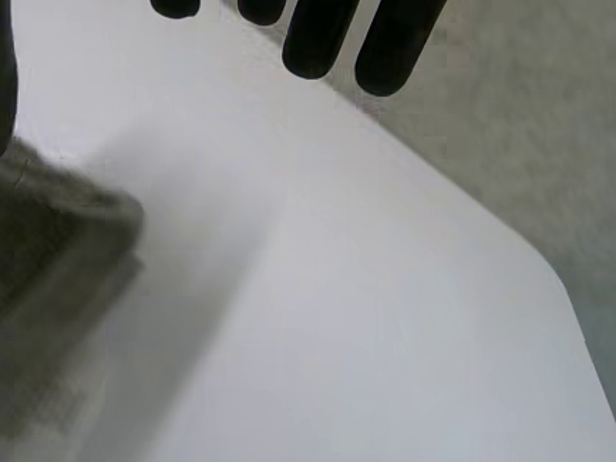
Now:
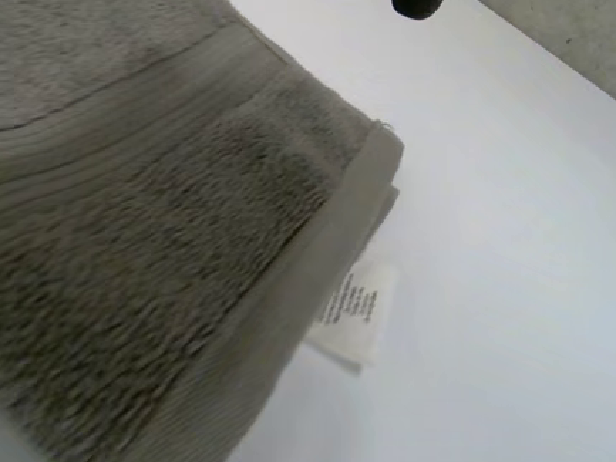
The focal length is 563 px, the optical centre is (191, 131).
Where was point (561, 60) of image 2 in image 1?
[362, 111]
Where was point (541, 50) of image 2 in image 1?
[343, 101]
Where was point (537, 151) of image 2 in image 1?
[321, 204]
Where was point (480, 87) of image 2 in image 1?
[271, 140]
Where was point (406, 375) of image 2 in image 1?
out of view
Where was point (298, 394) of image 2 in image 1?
out of view
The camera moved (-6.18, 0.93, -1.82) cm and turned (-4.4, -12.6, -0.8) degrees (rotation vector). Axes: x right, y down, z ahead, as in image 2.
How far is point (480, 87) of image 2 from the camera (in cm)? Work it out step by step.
Match in image 1: (271, 140)
Lens distortion: small
With the camera's turn undone = (271, 140) rotated by (4.4, 12.6, 0.8) degrees = (404, 98)
Shift in x = 404 - 480 = -76 px
Pixels from centre = 404 - 191 = 213 px
Depth = (focal length * move right - pixels from centre * move ahead) / shift = (563 * (-6.18) - 213 * (-1.82)) / (-76) = (-3479.34 - (-387.66)) / (-76) = -3091.68 / (-76) = 40.7 cm
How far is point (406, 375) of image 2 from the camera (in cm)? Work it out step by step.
Match in image 1: out of view, so can't triangulate
Depth ≈ 19.6 cm
